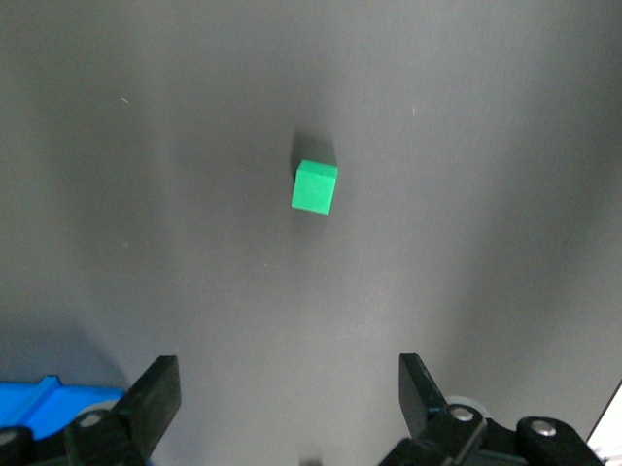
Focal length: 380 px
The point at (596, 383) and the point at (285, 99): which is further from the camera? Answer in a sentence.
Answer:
The point at (596, 383) is the more distant one.
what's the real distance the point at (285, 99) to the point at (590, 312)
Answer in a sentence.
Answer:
It's about 15.3 in.
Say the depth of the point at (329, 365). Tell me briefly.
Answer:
Approximately 18.6 in.
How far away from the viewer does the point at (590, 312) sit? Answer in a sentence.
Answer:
That's 15.8 in.
